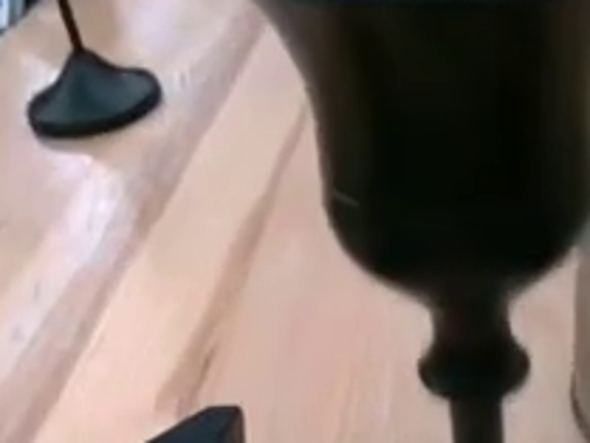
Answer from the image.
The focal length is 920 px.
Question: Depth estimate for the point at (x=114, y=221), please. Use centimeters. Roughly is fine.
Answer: The point at (x=114, y=221) sits about 38cm away.

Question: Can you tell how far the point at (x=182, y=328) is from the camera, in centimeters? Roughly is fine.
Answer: Depth: 31cm.

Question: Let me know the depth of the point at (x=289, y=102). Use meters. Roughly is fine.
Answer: It's roughly 0.46m from the lens.

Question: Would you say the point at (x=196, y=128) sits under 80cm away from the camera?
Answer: Yes

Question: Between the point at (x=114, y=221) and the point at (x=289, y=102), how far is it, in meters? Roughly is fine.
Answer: ~0.12m

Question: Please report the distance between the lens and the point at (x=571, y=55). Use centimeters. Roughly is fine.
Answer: The camera is 7cm from the point at (x=571, y=55).

